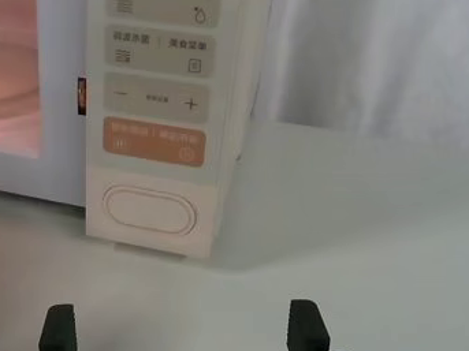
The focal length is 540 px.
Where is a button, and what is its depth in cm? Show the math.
Position in the image: (151, 213)
Opposite edges: (103, 201), (195, 219)
Span in pixels = √((195 − 103)² + (219 − 201)²) = 94 px
True span ≈ 5.8 cm
Depth = focal length × true span / span in pixels = 540 × 5.8 / 94 = 33.3 cm
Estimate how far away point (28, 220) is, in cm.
37.9
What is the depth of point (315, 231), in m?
0.39
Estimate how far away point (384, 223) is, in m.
0.41
